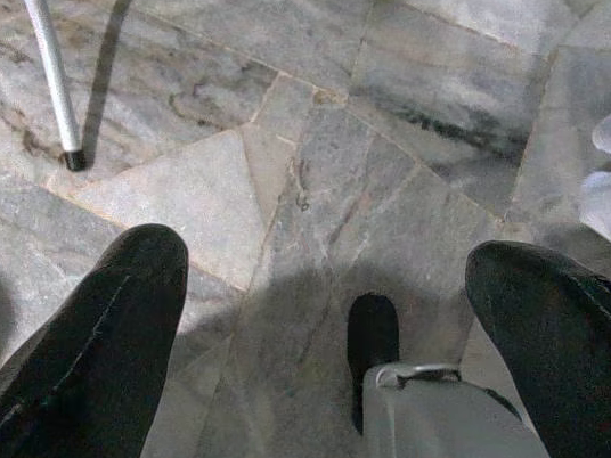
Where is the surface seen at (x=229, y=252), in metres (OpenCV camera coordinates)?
(-0.107, 0.033, 0.637)

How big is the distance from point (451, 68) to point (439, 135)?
97 millimetres

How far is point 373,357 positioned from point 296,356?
0.359 feet

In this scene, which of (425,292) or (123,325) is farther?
(425,292)

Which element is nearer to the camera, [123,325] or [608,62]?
[123,325]

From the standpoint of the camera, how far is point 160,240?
0.305 feet

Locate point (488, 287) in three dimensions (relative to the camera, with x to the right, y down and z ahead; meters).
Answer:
(0.039, 0.013, 0.097)

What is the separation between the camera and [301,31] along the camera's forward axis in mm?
654

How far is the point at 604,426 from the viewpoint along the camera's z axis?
0.209 feet

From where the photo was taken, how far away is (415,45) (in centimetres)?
64.8

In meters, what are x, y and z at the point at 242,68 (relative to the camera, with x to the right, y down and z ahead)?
(-0.091, -0.227, 0.653)

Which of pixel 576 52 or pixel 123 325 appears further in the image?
pixel 576 52

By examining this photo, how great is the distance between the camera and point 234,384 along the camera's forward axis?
62.3cm

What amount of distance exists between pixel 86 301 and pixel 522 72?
704 millimetres

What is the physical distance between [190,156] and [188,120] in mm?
53

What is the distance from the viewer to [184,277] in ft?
0.331

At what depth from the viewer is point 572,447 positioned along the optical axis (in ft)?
0.232

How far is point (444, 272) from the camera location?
622 millimetres

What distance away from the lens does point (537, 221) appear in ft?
2.051

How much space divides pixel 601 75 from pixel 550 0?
129 mm

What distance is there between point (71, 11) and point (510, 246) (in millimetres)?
762
